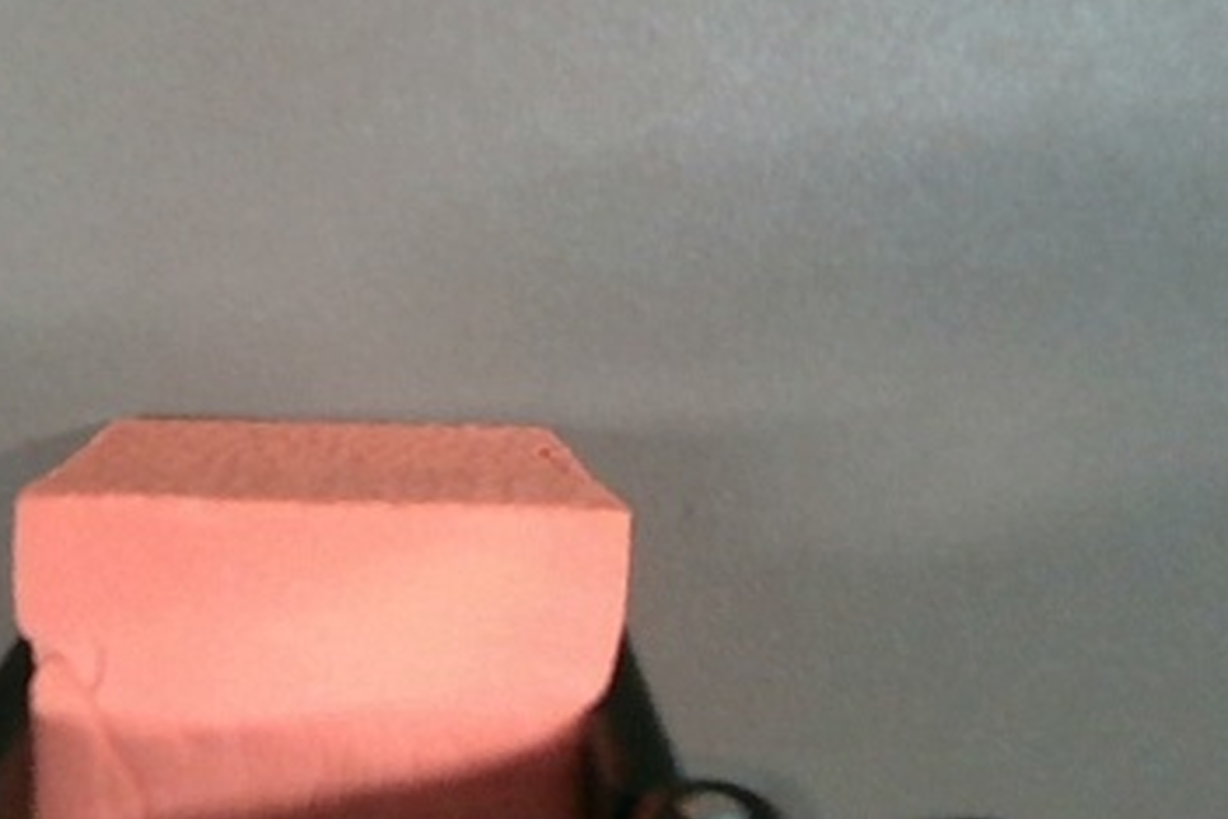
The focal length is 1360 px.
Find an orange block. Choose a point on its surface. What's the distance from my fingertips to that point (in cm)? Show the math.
Where the fingertips would meet: at (328, 734), depth ≈ 16.4 cm
Orange block: at (327, 642), depth ≈ 13.5 cm
Forward = object depth − fingertip depth = 13.5 − 16.4 = -2.9 cm
Right of the fingertips ≈ 0.2 cm
Down from the fingertips ≈ -2.0 cm
Total distance = √(forward² + right² + down²) = √((-2.9)² + 0.2² + (-2.0)²) = 3.5 cm
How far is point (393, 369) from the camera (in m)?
0.184
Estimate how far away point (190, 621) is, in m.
0.135
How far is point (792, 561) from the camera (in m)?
0.188
